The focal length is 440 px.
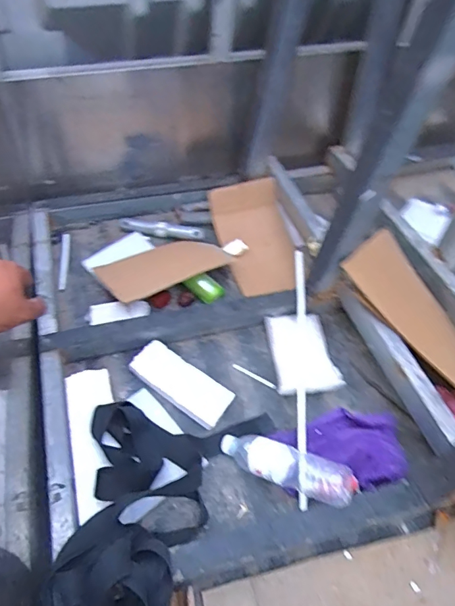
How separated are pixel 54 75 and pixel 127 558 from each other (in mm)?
907

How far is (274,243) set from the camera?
44.50 inches

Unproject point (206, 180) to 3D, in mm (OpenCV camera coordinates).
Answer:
(-61, -327, 1175)

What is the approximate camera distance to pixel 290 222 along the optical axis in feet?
3.66

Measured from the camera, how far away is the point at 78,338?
2.701 feet

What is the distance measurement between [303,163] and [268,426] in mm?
753

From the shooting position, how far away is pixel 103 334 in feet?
2.77

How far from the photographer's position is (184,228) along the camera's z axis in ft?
3.63

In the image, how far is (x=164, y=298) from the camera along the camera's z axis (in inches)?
38.68

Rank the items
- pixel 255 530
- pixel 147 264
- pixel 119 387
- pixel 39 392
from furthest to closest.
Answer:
pixel 147 264
pixel 119 387
pixel 39 392
pixel 255 530

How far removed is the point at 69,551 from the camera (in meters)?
0.61

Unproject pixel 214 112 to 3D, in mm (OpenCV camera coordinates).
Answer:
(-37, -485, 1116)

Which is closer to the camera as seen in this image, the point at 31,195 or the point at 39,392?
the point at 39,392

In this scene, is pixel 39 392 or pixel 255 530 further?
pixel 39 392

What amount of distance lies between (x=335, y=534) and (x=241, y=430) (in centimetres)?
22.2

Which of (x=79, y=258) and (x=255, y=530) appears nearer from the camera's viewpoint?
(x=255, y=530)

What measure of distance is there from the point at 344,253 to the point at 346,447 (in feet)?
1.15

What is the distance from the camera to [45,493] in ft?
2.15

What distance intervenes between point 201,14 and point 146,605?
115.8cm

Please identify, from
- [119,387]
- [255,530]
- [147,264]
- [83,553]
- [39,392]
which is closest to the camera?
[83,553]

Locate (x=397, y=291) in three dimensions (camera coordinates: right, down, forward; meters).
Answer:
(0.389, -0.027, 1.078)

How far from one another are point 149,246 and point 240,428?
19.54 inches

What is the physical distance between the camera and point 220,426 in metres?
0.82
